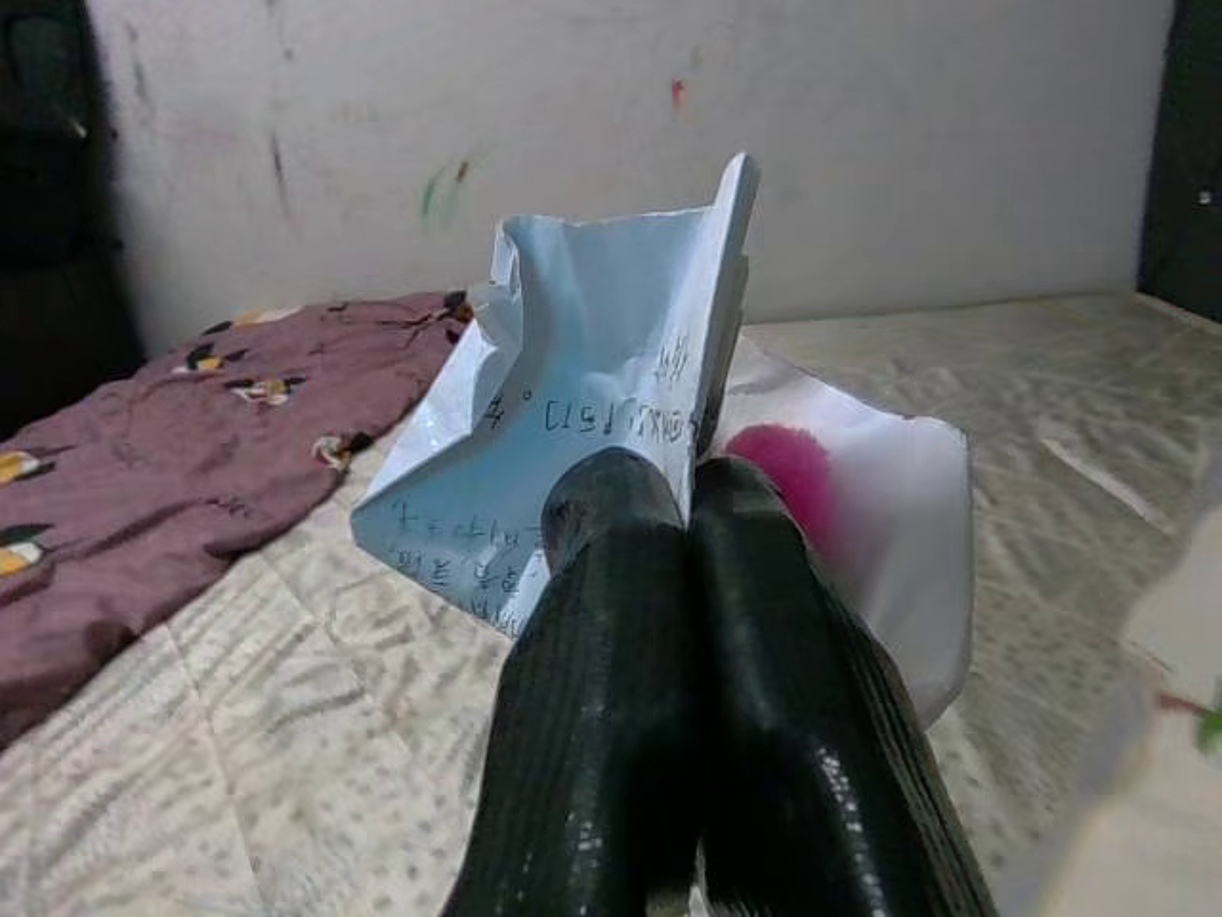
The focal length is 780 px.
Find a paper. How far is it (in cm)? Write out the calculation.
Location: (596, 344)
Endpoints: (469, 610), (674, 212)
Size in the image = √((674 - 469)² + (610 - 212)²) = 448 px
Actual size ≈ 7.4 cm
Distance from the camera = focal length · actual size / size in the image = 780 · 7.4 / 448 = 12.9 cm
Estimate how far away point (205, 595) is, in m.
0.679
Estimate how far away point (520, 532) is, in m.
0.134
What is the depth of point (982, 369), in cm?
96.5
